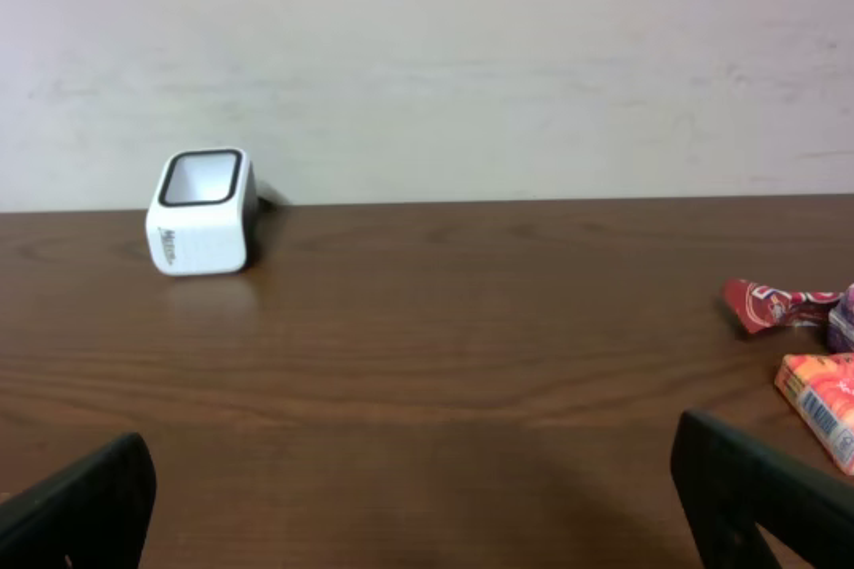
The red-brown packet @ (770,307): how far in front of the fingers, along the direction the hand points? about 9.7 in
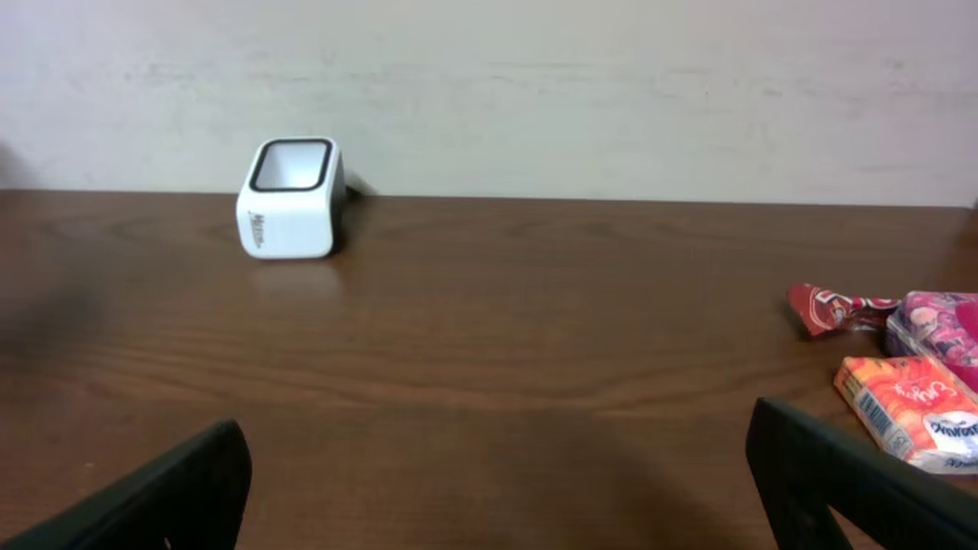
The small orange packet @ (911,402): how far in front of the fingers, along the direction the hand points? about 6.3 in
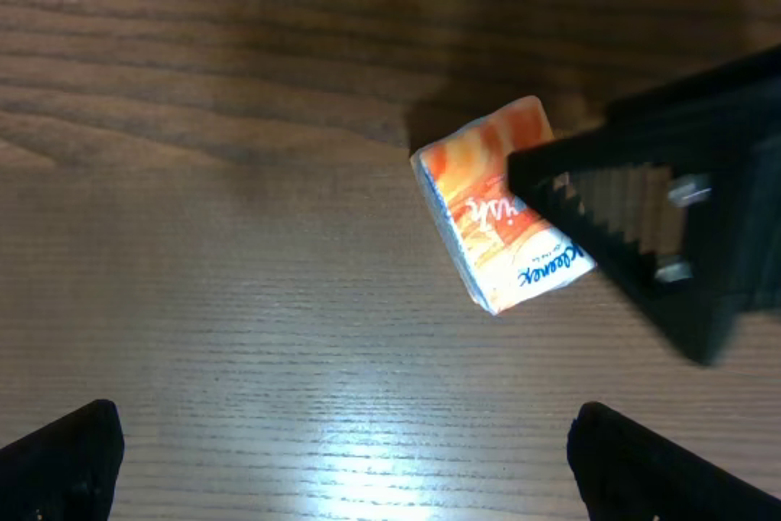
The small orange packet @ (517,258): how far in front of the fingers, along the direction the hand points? about 3.7 in
